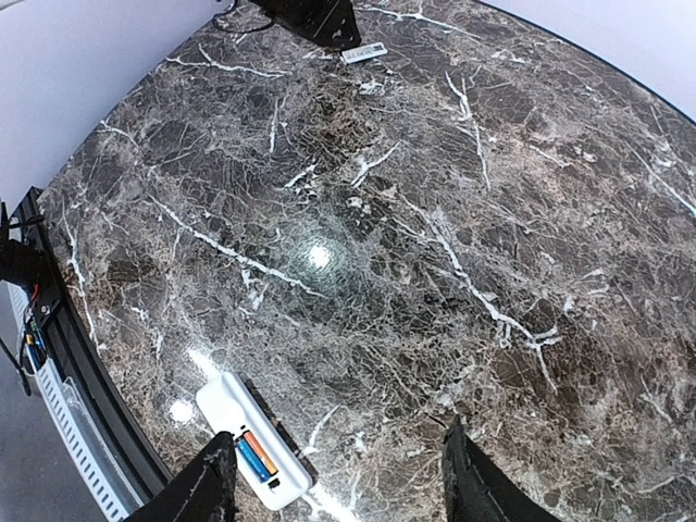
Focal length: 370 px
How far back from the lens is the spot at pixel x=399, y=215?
The spot at pixel x=399, y=215 sits about 34.8 centimeters away.
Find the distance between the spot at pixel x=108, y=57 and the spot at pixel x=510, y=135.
I get 64.6 centimeters.
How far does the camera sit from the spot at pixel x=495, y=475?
Close to 6.7 centimeters.
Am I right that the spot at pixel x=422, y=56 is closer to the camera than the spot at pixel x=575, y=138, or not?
Nope
